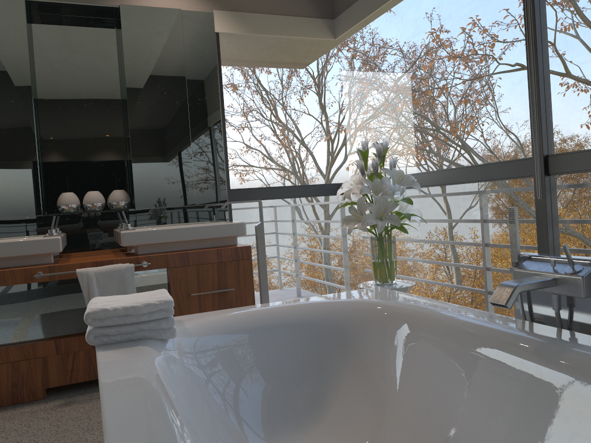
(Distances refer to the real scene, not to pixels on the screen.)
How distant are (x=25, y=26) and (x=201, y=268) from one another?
1812 mm

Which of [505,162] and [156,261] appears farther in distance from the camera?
[156,261]

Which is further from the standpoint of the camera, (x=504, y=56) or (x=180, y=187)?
(x=504, y=56)

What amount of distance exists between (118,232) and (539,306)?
2.37 m

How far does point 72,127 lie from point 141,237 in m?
1.03

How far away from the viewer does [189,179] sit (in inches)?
136

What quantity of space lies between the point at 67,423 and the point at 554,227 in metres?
4.69

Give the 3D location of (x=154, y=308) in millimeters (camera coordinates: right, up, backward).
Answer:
(-497, -324, -1804)

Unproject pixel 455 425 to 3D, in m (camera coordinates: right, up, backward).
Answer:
(0.51, -0.66, -1.62)

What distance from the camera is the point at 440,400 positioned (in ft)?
5.65

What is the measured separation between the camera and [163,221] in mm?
3416

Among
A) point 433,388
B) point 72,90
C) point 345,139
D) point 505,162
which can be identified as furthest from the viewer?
point 345,139

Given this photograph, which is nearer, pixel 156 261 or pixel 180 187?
pixel 156 261

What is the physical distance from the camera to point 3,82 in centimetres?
305

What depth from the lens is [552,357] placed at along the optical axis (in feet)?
4.59

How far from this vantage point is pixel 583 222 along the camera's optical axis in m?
4.93

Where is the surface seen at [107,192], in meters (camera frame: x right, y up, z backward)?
(-1.28, 0.16, -3.49)

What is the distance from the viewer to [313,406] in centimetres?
204

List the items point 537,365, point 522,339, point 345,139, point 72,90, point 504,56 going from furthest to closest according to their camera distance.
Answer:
point 345,139 → point 504,56 → point 72,90 → point 522,339 → point 537,365

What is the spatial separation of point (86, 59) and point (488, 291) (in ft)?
15.8

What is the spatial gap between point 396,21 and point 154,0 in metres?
3.15

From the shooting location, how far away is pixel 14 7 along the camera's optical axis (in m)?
3.07

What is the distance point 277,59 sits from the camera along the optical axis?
31.2 feet
